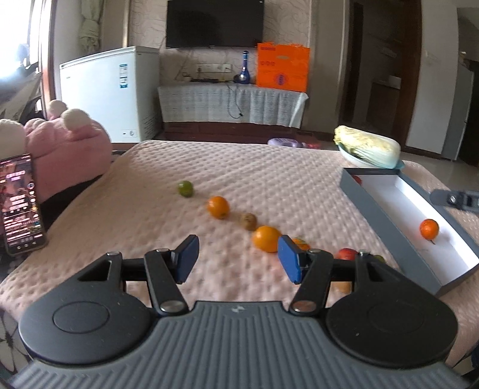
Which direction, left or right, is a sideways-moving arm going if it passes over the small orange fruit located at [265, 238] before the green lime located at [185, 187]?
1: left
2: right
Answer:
1: left
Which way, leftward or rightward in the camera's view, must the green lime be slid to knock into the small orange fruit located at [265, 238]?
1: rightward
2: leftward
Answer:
1: rightward
